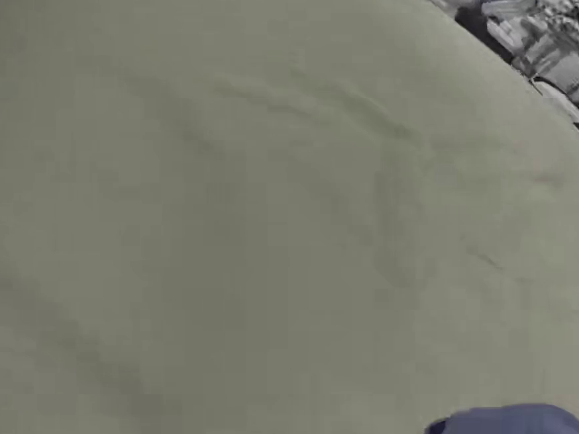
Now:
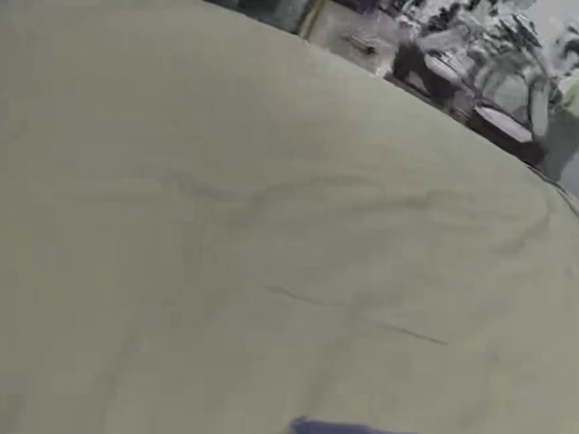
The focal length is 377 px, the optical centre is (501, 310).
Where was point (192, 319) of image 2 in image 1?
[400, 270]
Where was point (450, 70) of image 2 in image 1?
[508, 39]
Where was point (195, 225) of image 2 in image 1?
[374, 156]
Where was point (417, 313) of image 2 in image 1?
[577, 292]
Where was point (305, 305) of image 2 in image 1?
[499, 270]
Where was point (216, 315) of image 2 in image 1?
[425, 269]
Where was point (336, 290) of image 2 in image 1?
[518, 258]
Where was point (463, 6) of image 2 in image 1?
out of view
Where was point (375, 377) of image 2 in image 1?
[566, 355]
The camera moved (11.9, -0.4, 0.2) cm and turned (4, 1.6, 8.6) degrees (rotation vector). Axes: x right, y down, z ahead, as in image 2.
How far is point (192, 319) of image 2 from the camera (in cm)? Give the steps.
Same point in image 1: (400, 270)
Lens distortion: too large to triangulate
Estimated depth ≈ 16.3 cm
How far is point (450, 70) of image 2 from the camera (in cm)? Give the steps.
Same point in image 1: (508, 39)
Lens distortion: too large to triangulate
Estimated depth ≈ 308.6 cm
